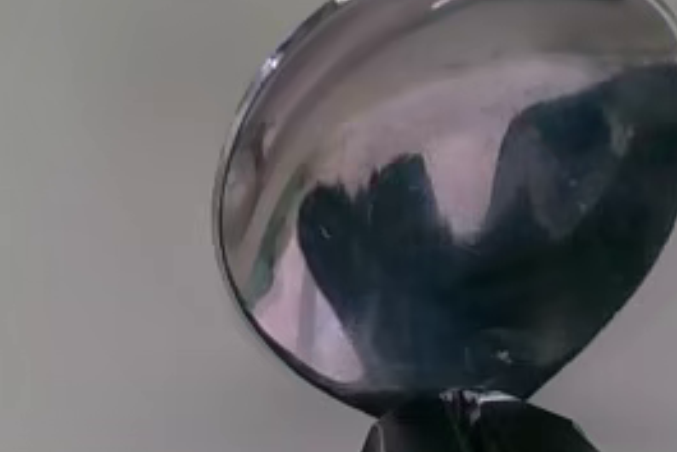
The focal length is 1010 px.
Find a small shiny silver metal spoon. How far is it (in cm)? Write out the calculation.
Location: (456, 169)
Edge pixels: (309, 19), (607, 317)
Apparent size = √((607 - 309)² + (317 - 19)²) = 421 px
Physical size ≈ 4.0 cm
Distance = focal length × physical size / apparent size = 1010 × 4.0 / 421 = 9.6 cm
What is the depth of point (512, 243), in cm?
9.1
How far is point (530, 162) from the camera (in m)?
0.089
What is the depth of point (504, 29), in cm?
8.7
